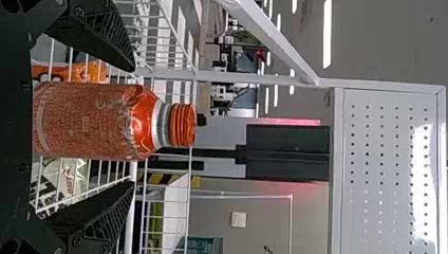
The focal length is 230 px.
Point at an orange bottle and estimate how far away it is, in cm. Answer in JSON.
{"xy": [99, 121], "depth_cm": 16.9}
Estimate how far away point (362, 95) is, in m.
0.392
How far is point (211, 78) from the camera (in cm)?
40.5
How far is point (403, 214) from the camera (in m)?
0.379
